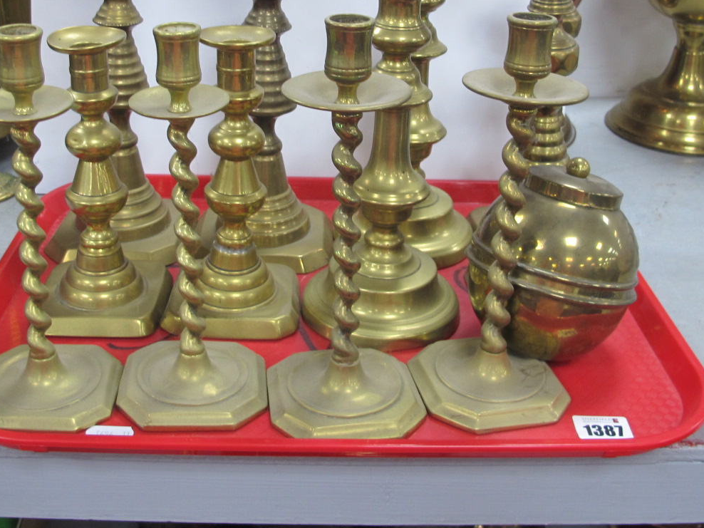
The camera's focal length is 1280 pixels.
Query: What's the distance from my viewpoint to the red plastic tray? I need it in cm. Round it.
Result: Maybe 79 centimeters.
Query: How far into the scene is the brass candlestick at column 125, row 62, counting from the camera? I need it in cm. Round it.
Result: Roughly 89 centimeters.
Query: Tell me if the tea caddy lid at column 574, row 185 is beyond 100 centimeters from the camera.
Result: no
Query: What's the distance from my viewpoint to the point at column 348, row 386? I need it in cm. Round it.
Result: That's 75 centimeters.
